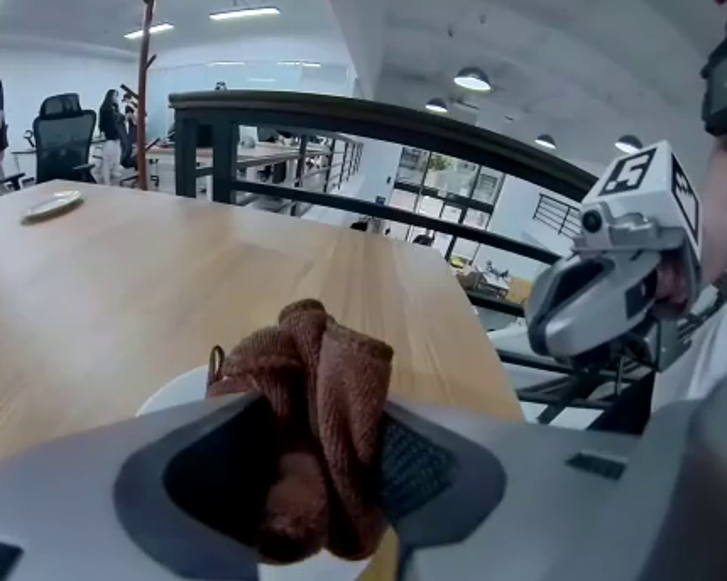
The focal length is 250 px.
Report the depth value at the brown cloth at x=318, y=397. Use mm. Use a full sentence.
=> Relative to the camera, the brown cloth at x=318, y=397 sits at a depth of 97 millimeters.
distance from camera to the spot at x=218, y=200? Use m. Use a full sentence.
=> The range from the camera to the spot at x=218, y=200 is 0.610 meters.
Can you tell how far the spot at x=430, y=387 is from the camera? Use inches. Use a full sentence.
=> Along the camera's viewing axis, the spot at x=430, y=387 is 9.3 inches out.
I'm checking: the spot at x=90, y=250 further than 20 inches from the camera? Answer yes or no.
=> No
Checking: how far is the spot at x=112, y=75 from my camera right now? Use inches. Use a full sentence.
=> Measured from the camera, the spot at x=112, y=75 is 93.2 inches away.
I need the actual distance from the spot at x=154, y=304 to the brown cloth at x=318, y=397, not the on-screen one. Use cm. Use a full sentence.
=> The segment joining the spot at x=154, y=304 and the brown cloth at x=318, y=397 has a length of 22.8 centimeters.
